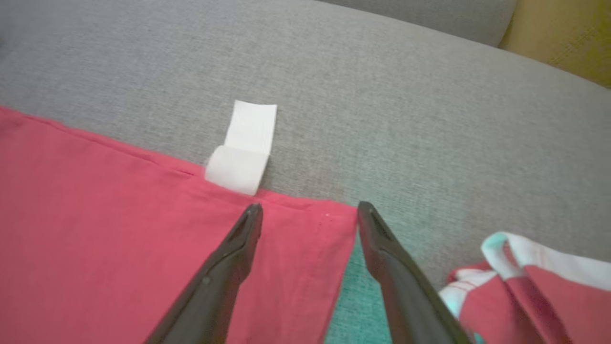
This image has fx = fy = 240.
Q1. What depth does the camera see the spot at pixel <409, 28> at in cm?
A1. about 20.5 cm

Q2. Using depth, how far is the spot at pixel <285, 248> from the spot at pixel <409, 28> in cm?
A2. about 22.0 cm

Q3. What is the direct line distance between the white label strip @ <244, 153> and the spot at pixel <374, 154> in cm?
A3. about 7.6 cm

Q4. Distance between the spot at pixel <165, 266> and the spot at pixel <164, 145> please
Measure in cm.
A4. about 6.6 cm

